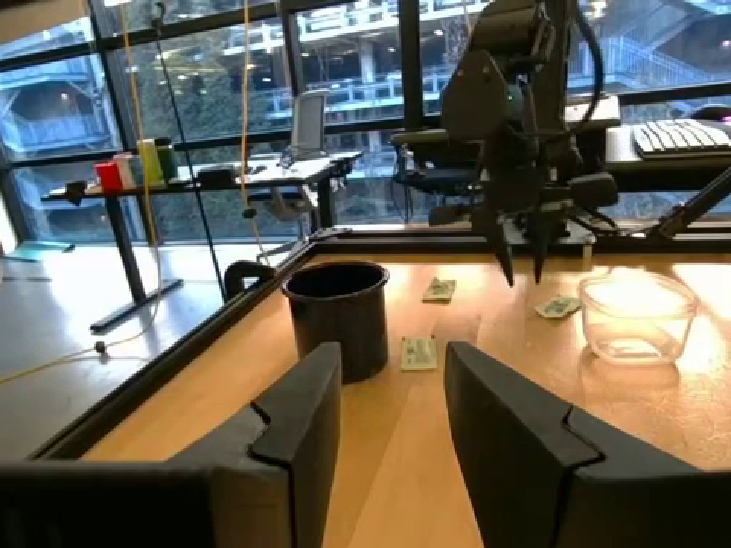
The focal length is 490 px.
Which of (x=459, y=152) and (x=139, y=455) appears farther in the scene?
(x=459, y=152)

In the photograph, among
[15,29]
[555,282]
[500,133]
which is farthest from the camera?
[15,29]

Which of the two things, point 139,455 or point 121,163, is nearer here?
point 139,455

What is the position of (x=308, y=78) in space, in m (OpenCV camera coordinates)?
(-0.371, -1.252, 3.142)

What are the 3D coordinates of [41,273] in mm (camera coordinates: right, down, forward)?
(-2528, -6, 3674)

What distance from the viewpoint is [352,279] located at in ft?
1.641

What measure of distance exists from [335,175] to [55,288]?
7.351 feet

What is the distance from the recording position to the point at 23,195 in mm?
3862

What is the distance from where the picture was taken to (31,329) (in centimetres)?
264.6

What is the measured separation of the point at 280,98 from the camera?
320.7cm

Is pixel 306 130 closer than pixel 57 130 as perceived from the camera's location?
Yes

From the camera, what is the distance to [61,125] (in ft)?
11.703

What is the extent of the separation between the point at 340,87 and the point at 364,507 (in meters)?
3.104

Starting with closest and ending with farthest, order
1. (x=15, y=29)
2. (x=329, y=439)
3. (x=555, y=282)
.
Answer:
(x=329, y=439), (x=555, y=282), (x=15, y=29)

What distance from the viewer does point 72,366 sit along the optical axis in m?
2.188

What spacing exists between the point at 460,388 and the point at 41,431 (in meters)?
2.099

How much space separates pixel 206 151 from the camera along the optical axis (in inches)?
132.28

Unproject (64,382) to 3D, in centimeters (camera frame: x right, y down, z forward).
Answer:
(-130.5, 47.2, 204.2)

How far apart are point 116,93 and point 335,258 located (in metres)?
3.329

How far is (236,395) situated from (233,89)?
312.2 centimetres

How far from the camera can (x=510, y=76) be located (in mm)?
488

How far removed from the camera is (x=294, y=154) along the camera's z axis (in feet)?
9.138

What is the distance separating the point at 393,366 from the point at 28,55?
13.797 ft
